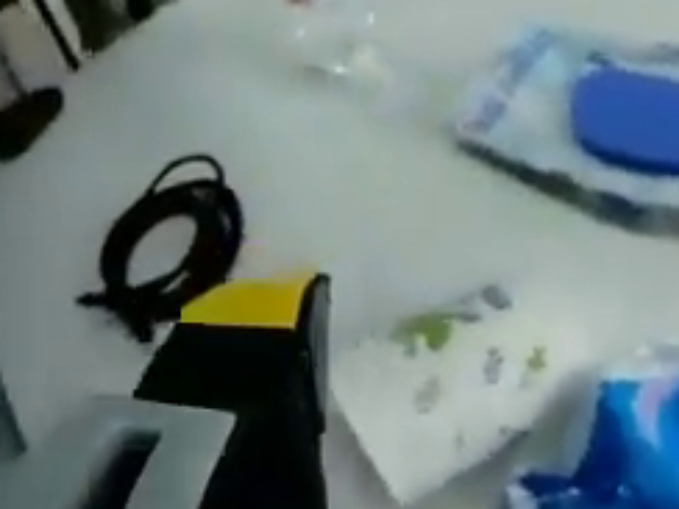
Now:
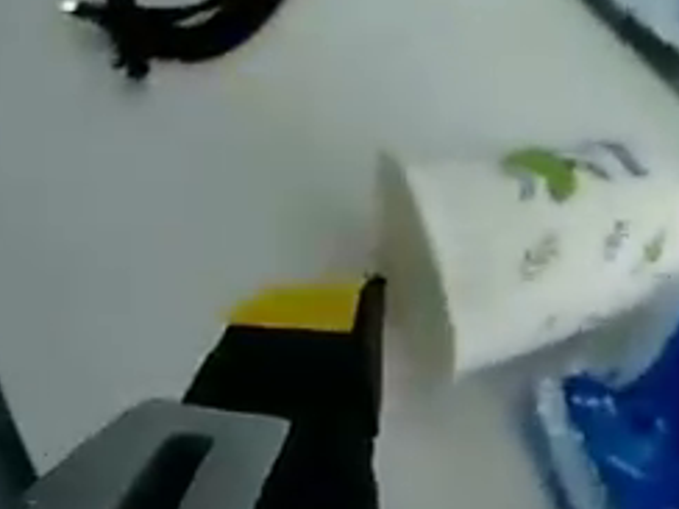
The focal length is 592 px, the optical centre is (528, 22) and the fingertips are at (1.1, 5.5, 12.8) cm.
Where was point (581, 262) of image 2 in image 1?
[466, 392]
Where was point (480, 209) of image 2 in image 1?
[373, 377]
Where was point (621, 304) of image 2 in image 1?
[528, 411]
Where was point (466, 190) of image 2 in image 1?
[361, 364]
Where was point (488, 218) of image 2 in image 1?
[380, 381]
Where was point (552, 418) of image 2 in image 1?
out of view
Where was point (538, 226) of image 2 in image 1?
[422, 375]
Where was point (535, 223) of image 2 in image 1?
[420, 374]
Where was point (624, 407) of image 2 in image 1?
[582, 486]
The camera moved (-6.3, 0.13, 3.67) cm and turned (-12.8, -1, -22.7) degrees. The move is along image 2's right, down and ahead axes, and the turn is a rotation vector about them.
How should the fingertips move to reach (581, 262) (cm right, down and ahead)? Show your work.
Same point in image 1: (466, 392)
Lens distortion: too large to triangulate
Estimated depth: about 13.8 cm
Right of the camera: about 1.3 cm
Down from the camera: about 6.0 cm
Offset = (right, down, depth) - fingertips = (1.3, 6.0, 13.8) - (1.1, 5.5, 12.8) = (0.2, 0.5, 1.0) cm
Would closing now pinch that exact spot? maybe
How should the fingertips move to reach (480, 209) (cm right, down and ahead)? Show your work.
Same point in image 1: (373, 377)
Lens distortion: too large to triangulate
Estimated depth: about 13.4 cm
Right of the camera: about -1.1 cm
Down from the camera: about 4.4 cm
Offset = (right, down, depth) - fingertips = (-1.1, 4.4, 13.4) - (1.1, 5.5, 12.8) = (-2.2, -1.1, 0.6) cm
Would closing now pinch that exact spot? maybe
